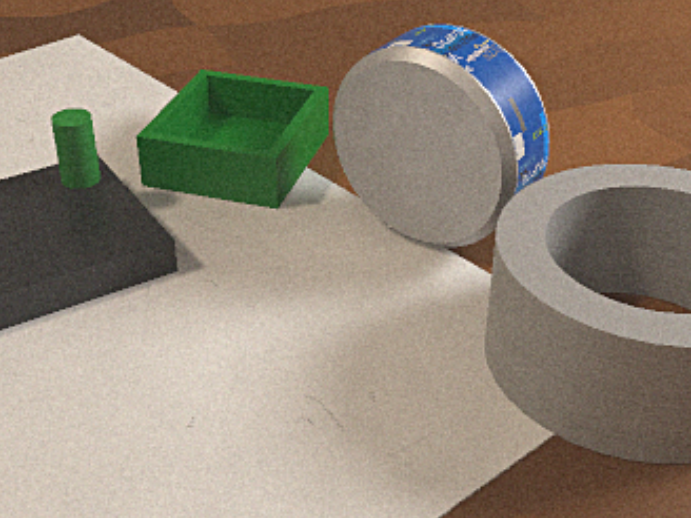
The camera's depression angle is 35 degrees.
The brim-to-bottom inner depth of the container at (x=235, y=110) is 2 cm.
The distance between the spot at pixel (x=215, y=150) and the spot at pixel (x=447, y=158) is 11 cm.
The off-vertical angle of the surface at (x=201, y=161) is 0 degrees.
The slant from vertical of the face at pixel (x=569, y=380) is 0 degrees.
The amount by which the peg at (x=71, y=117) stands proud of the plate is 3 cm.
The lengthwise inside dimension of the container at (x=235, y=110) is 6 cm.
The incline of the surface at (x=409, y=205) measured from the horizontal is 90 degrees.
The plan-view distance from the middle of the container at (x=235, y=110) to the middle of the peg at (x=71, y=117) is 8 cm.
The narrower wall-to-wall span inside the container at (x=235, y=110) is 5 cm.
